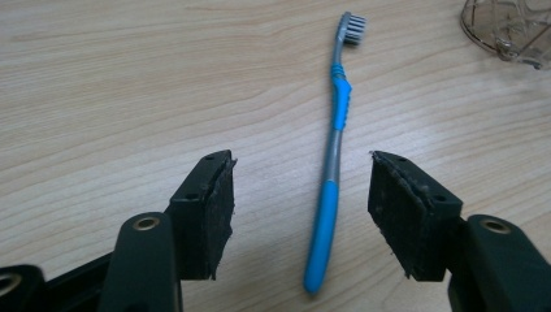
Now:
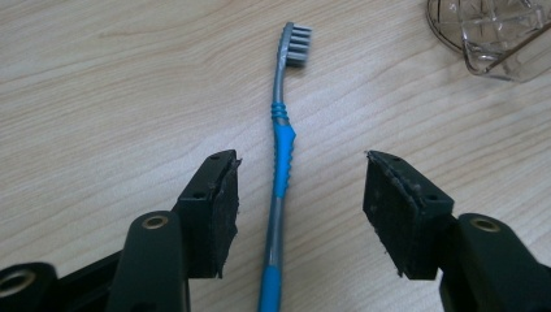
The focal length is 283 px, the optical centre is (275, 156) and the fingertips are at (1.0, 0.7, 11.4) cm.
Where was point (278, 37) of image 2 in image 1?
[337, 23]
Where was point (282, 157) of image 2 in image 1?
[340, 103]
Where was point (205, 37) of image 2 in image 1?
[275, 18]
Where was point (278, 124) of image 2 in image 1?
[338, 78]
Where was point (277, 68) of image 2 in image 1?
[336, 41]
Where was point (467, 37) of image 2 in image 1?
[498, 36]
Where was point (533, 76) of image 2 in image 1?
out of view
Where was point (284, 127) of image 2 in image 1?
[342, 81]
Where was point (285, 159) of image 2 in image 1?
[342, 104]
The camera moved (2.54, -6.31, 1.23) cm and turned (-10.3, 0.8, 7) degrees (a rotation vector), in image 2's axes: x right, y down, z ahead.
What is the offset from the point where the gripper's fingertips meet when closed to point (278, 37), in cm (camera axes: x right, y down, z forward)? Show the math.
In image 1: (337, 23)
Lens distortion: small
Corrected for the turn = (337, 23) rotated by (10.3, -0.8, -7) degrees = (318, -52)
Shift in y = -52 − 37 = -89 px
Pixels from centre = -52 − 156 = -208 px
Depth = (focal length × move down − pixels from centre × move ahead) ÷ shift = (283 × (-6.31) − (-208) × 1.23) ÷ (-89) = (-1785.73 − (-255.84)) ÷ (-89) = -1529.89 ÷ (-89) = 17.2 cm
Right of the camera = (x − centre x) × depth ÷ focal length = (278 − 275) × 17.2 ÷ 283 = 0.2 cm
Down from the camera = (y − centre y) × depth ÷ focal length = (37 − 156) × 17.2 ÷ 283 = -7.2 cm
From the fingertips = (right, down, depth) − fingertips = (0.2, -7.2, 17.2) − (1.0, 0.7, 11.4) = (-0.8, -7.9, 5.8) cm
Would closing now pinch that exact spot? no
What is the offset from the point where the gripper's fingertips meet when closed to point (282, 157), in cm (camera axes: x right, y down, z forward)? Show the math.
In image 1: (340, 103)
Lens distortion: small
Corrected for the turn = (340, 103) rotated by (10.3, -0.8, -7) degrees = (329, 40)
Shift in y = 40 − 157 = -117 px
Pixels from centre = 40 − 156 = -116 px
Depth = (focal length × move down − pixels from centre × move ahead) ÷ shift = (283 × (-6.31) − (-116) × 1.23) ÷ (-117) = (-1785.73 − (-142.68)) ÷ (-117) = -1643.05 ÷ (-117) = 14.0 cm
Right of the camera = (x − centre x) × depth ÷ focal length = (282 − 275) × 14.0 ÷ 283 = 0.3 cm
Down from the camera = (y − centre y) × depth ÷ focal length = (157 − 156) × 14.0 ÷ 283 = 0.0 cm
From the fingertips = (right, down, depth) − fingertips = (0.3, 0.0, 14.0) − (1.0, 0.7, 11.4) = (-0.7, -0.7, 2.6) cm
Would closing now pinch that exact spot? no
